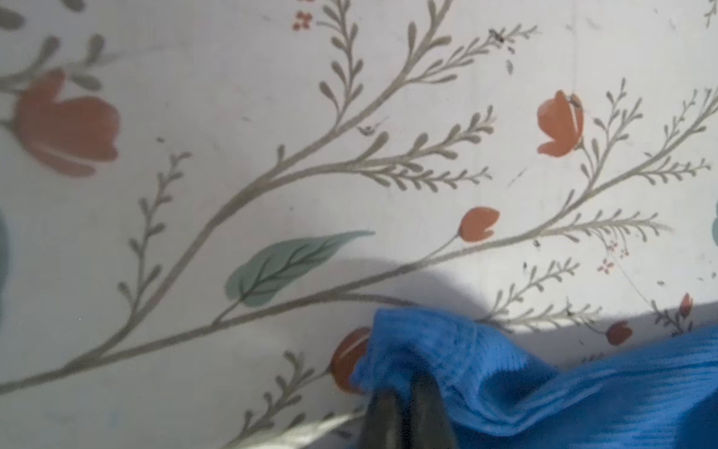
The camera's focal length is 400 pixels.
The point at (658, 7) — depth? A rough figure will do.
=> 9 centimetres
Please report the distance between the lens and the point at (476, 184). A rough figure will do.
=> 9 centimetres
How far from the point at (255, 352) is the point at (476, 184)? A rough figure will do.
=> 6 centimetres
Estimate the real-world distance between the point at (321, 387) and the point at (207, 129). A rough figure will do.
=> 6 centimetres
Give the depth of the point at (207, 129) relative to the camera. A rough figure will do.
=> 8 centimetres
